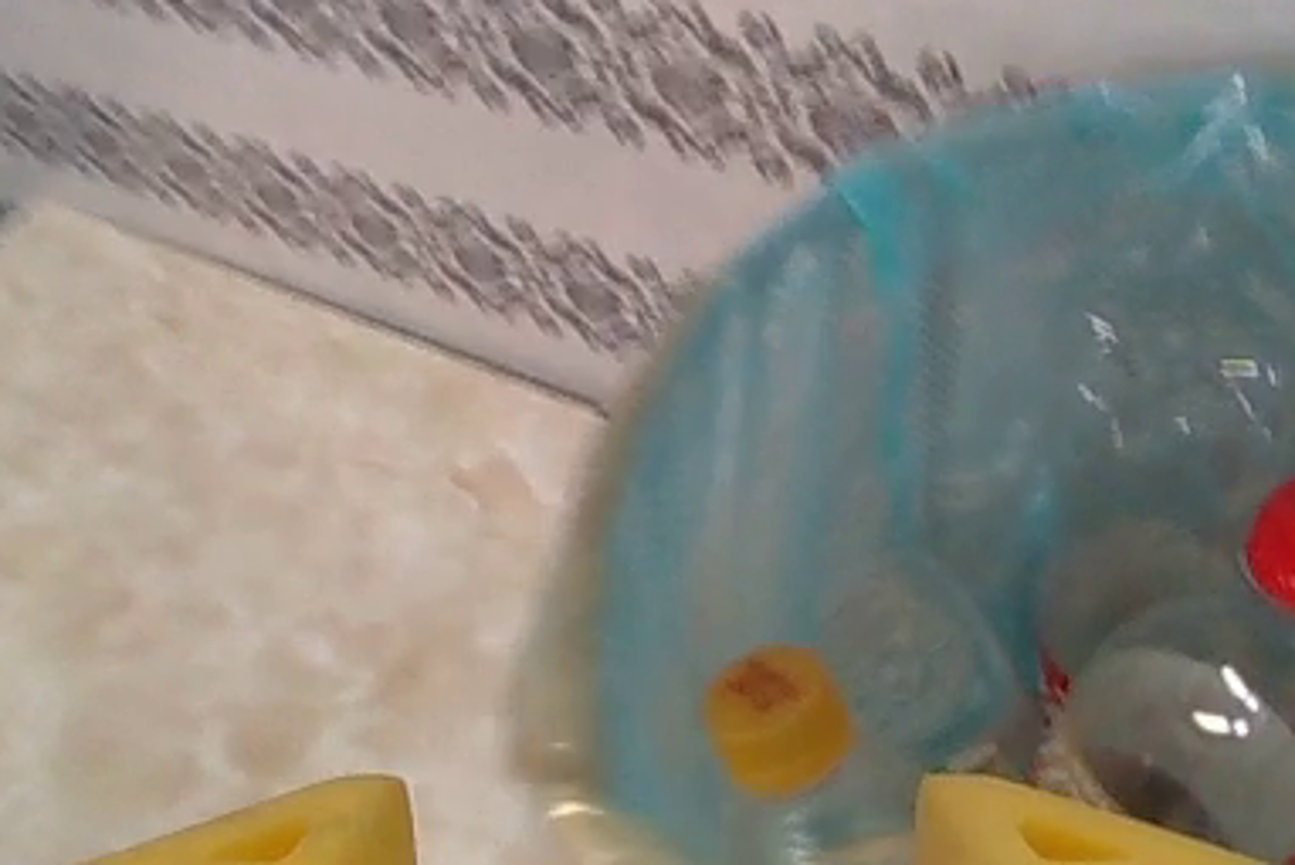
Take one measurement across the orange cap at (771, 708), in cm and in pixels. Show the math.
Physical size ≈ 3.1 cm
Edges: (745, 655), (810, 786)
Apparent size = sqrt((810 - 745)^2 + (786 - 655)^2) = 146 px
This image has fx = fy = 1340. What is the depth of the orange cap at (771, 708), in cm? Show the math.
Depth = focal length * physical size / apparent size = 1340 * 3.1 / 146 = 28.5 cm
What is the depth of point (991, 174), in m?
0.307
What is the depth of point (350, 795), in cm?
8.5
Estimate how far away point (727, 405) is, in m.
0.289
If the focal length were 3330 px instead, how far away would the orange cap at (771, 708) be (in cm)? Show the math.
Depth = focal length * physical size / apparent size = 3330 * 3.1 / 146 = 70.7 cm
